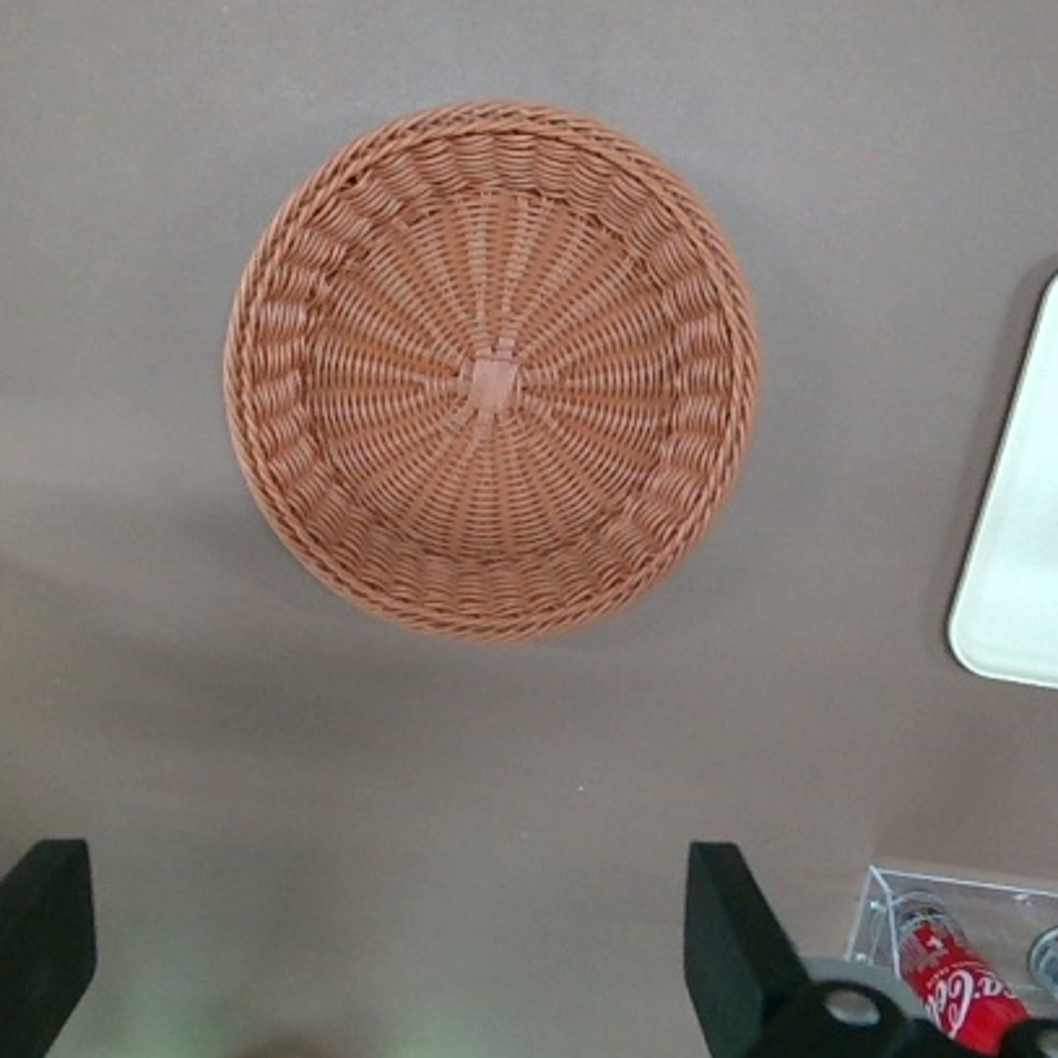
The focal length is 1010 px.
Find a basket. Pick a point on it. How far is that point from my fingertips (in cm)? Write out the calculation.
Where the fingertips would meet: pixel (397, 856), depth ≈ 16.3 cm
Basket: pixel (492, 365), depth ≈ 59.3 cm
Forward = object depth - fingertip depth = 59.3 - 16.3 = 43.0 cm
Right of the fingertips ≈ 2.4 cm
Down from the fingertips ≈ -15.1 cm
Straight-line distance = √(forward² + right² + down²) = √(43.0² + 2.4² + (-15.1)²) = 45.6 cm
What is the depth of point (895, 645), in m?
0.64
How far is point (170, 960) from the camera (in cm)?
70.1
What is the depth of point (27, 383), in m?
0.61
